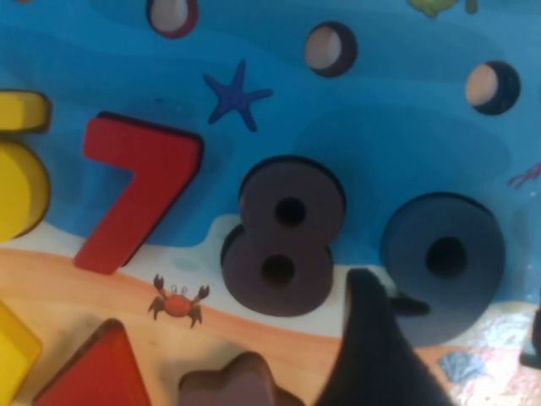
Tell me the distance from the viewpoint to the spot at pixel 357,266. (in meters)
0.133 m from the camera.
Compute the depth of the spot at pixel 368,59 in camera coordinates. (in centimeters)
I'd say 12.3 cm.
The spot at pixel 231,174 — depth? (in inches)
Maybe 5.1 in.
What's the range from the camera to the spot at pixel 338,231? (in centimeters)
About 12.6 cm from the camera.
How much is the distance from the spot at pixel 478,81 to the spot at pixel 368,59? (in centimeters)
It comes to 2.7 cm.
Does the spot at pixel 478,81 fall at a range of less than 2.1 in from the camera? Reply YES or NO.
NO
